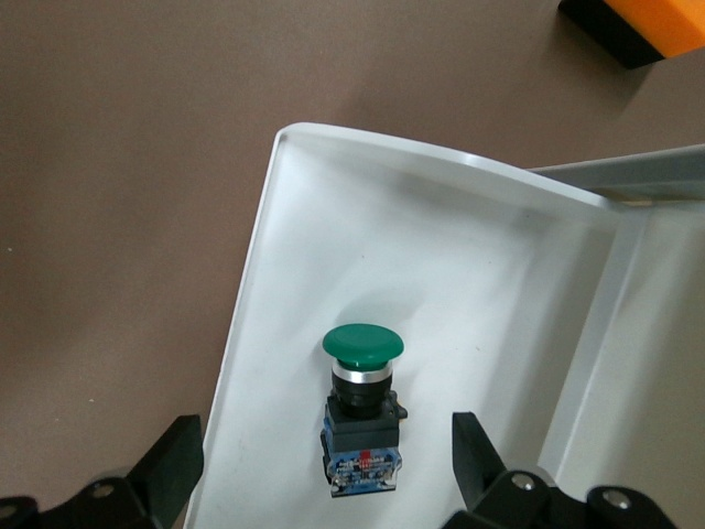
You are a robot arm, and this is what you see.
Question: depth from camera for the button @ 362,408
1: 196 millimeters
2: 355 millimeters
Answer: 1

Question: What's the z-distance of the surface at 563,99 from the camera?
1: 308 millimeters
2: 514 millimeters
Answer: 1

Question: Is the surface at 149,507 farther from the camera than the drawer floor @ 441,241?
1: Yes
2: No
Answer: 2

